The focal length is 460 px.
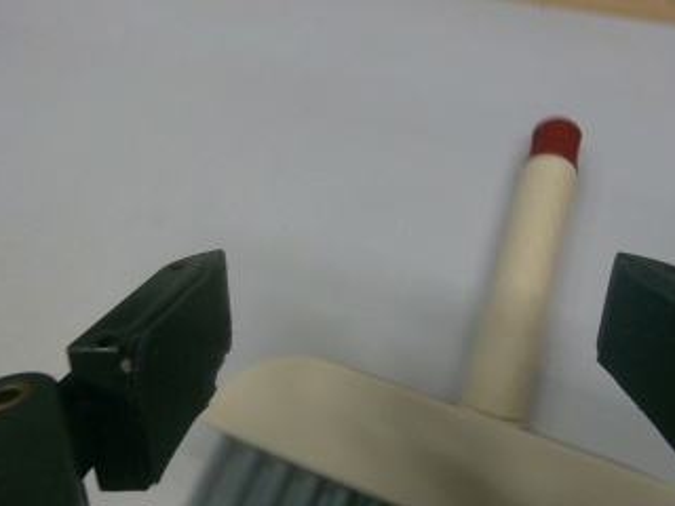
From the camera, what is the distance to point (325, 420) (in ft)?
0.482

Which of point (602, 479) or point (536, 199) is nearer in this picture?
point (602, 479)

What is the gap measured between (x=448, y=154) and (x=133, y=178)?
0.153m

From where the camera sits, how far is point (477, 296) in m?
0.176

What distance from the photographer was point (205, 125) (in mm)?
248

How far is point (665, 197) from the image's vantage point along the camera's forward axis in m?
0.195

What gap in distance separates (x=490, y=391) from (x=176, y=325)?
0.115m

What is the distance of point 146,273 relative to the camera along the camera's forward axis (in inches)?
7.73

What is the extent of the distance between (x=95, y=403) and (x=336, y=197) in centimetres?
15.7

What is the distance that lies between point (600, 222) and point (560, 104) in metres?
0.081

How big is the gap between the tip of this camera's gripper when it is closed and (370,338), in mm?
64

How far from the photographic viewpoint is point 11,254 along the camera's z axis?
0.208 m

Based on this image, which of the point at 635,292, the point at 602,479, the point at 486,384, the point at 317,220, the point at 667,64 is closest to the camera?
the point at 635,292

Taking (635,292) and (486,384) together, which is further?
(486,384)

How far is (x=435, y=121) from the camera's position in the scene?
0.773 ft

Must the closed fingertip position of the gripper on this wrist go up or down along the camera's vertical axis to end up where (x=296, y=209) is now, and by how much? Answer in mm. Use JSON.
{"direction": "up", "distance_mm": 26}

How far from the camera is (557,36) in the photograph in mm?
273

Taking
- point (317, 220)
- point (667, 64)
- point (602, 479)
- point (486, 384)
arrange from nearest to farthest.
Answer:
point (602, 479) → point (486, 384) → point (317, 220) → point (667, 64)

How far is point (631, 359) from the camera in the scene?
0.081m

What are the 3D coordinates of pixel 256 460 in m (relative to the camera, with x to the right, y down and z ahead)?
(-0.026, 0.067, 0.149)

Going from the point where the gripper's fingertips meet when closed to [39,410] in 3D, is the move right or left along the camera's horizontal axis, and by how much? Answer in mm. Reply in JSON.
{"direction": "left", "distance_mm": 53}

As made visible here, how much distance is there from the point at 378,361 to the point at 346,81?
0.552ft

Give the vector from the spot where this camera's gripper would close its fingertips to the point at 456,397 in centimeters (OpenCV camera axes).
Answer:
(2.5, 4.3, 4.3)

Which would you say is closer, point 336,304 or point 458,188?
point 336,304

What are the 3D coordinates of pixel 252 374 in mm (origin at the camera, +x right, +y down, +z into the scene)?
(-29, 42, 161)

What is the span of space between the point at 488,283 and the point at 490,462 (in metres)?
0.069

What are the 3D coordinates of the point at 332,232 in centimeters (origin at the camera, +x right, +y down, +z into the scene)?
(-0.2, -0.9, 20.0)
